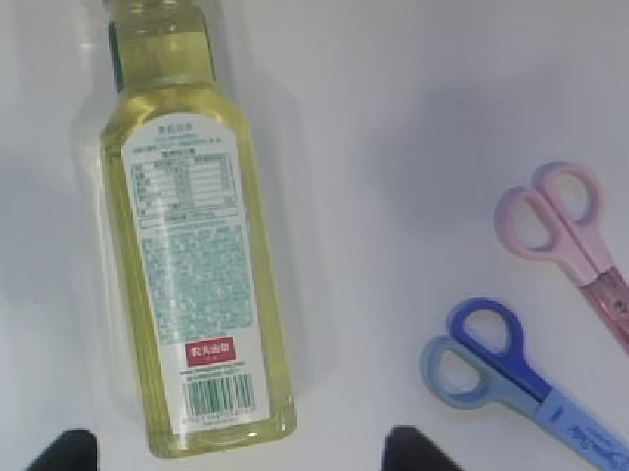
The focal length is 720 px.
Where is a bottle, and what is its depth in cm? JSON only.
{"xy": [177, 155], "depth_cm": 26.8}
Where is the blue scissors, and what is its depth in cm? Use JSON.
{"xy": [510, 381], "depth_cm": 33.2}
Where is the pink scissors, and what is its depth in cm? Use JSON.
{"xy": [575, 245], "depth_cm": 34.1}
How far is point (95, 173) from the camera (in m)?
0.33
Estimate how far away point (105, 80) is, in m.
0.33
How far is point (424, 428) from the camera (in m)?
0.33
